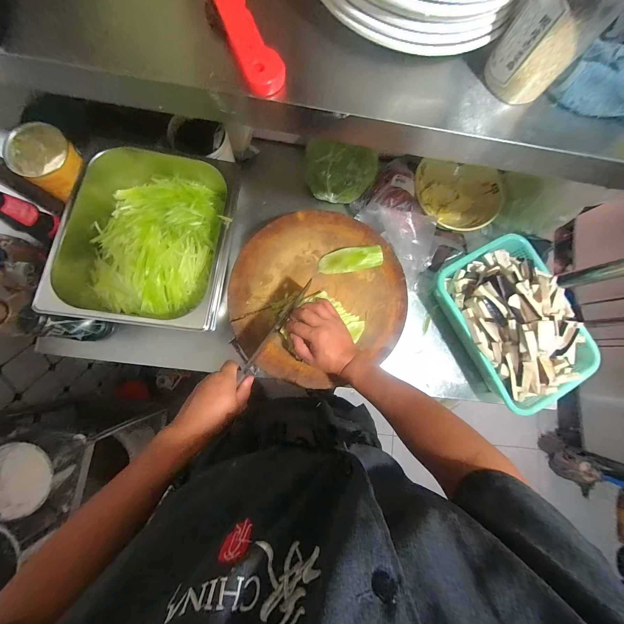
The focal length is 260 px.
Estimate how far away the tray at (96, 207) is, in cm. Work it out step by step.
Endpoints: (59, 223), (230, 250)
True span ≈ 32.6 cm
Span in the image = √((230 − 59)² + (250 − 223)²) = 173 px
Depth = focal length × true span / span in the image = 260 × 32.6 / 173 = 49.0 cm
